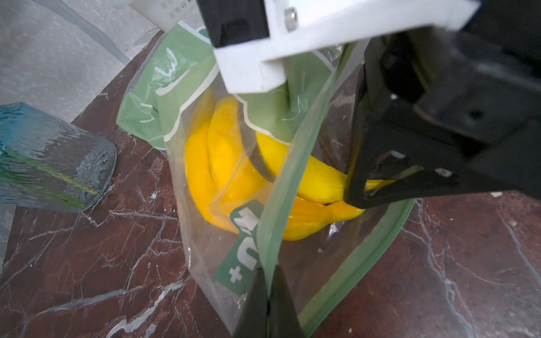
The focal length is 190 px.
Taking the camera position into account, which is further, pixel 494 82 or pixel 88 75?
pixel 88 75

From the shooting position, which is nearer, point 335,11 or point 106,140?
point 335,11

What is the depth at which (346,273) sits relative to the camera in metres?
0.14

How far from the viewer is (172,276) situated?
19.7 centimetres

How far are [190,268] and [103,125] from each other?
36.2 cm

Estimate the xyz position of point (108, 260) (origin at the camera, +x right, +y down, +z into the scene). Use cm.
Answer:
(-20.7, 11.2, 24.4)

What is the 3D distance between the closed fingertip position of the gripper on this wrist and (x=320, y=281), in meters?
0.07

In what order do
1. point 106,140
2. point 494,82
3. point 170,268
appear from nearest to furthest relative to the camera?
point 494,82, point 170,268, point 106,140

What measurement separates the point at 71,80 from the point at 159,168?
0.40 metres

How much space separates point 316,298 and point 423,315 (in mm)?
64

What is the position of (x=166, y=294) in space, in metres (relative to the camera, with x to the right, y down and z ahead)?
(-0.106, 0.121, 0.193)

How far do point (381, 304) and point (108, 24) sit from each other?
2.062 feet

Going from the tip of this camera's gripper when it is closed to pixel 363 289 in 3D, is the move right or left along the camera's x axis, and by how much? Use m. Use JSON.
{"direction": "right", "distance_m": 0.065}

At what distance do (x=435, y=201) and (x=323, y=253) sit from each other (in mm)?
85

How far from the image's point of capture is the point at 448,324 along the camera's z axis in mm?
110

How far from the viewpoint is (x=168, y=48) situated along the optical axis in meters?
0.20

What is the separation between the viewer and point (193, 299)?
17.9cm

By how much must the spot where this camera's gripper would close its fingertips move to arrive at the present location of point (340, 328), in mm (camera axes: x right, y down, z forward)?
(48, 52, 34)

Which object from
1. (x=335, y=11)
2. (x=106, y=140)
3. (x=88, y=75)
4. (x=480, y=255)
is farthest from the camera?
(x=88, y=75)

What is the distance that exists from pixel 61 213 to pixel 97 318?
0.717ft

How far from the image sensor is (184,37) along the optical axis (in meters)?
0.20

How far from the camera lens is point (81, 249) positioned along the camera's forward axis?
10.85 inches

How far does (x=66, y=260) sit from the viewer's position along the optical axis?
28.2 cm

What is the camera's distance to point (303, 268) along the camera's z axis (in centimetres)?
15.0

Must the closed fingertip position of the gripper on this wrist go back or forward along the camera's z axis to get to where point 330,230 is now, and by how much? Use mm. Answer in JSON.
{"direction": "forward", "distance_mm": 56}

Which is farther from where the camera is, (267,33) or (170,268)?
(170,268)

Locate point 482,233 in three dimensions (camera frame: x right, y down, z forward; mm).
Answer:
(132, 38, 117)
